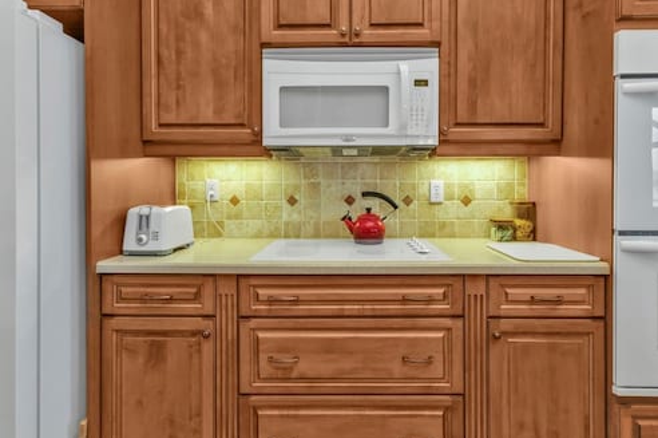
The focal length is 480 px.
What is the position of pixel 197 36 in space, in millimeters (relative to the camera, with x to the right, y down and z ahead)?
(-548, -760, 1993)

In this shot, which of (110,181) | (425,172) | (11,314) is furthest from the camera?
(425,172)

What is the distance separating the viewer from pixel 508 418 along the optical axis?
1.73 metres

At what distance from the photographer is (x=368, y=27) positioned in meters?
1.94

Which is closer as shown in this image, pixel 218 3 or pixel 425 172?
pixel 218 3

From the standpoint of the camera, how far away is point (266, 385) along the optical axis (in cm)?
176

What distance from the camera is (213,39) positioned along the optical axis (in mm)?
1996

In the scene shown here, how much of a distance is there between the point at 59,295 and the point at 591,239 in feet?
6.27

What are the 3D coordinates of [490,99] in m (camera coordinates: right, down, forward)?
(0.67, -0.50, 1.98)

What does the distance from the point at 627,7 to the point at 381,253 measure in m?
1.23

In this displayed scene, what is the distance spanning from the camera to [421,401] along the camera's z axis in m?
1.74

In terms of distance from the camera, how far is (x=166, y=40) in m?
1.99

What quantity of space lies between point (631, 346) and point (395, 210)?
112 cm

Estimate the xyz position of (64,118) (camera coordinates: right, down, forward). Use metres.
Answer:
(-0.91, -0.35, 1.68)

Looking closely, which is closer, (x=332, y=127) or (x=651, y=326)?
(x=651, y=326)

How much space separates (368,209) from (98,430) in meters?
1.37

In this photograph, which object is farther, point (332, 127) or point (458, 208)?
point (458, 208)

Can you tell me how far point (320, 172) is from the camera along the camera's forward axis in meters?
2.38

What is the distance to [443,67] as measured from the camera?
6.46 feet

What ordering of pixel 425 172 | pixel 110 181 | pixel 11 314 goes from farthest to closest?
1. pixel 425 172
2. pixel 110 181
3. pixel 11 314

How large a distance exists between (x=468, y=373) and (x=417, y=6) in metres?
1.43

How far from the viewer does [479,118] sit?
1.99 metres

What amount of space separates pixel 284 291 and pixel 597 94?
52.6 inches
